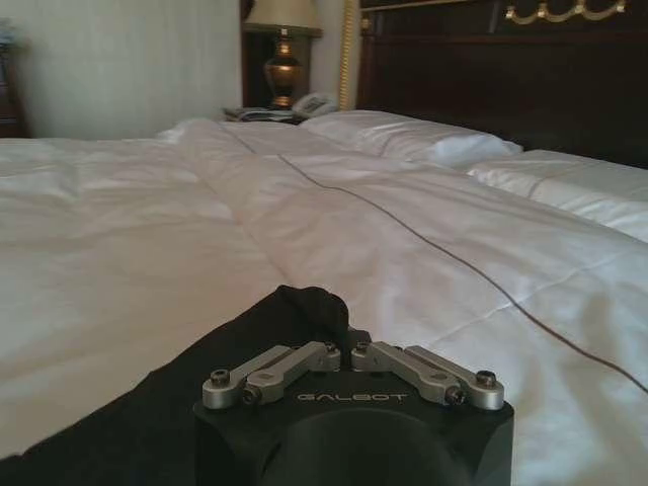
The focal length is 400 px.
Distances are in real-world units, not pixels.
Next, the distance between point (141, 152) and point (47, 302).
The Euclidean distance from point (141, 152) to point (47, 302) measures 0.88 meters.
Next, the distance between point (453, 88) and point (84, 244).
The Euclidean distance from point (453, 88) to point (84, 244) measures 1.43 meters.
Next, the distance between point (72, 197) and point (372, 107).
The Euclidean distance from point (72, 197) to point (372, 107) measures 1.51 meters.
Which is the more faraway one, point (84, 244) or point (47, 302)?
Comparing how far point (84, 244) and point (47, 302) are from the camera, the farther is point (84, 244).
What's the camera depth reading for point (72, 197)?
Point (72, 197) lies at roughly 0.82 meters from the camera.
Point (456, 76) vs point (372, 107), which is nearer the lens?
Comparing point (456, 76) and point (372, 107), the smaller distance from the camera belongs to point (456, 76).
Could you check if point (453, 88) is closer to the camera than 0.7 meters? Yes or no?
No
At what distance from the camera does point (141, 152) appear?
Point (141, 152) sits 1.24 meters from the camera.
